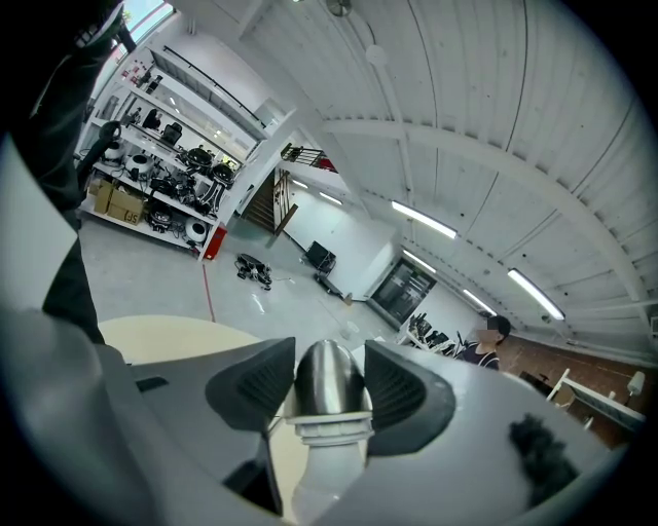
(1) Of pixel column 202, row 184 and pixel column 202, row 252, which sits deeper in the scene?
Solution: Pixel column 202, row 252, I'd say.
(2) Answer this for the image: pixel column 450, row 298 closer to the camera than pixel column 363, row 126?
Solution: no
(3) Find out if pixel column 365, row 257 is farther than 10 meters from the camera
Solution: no
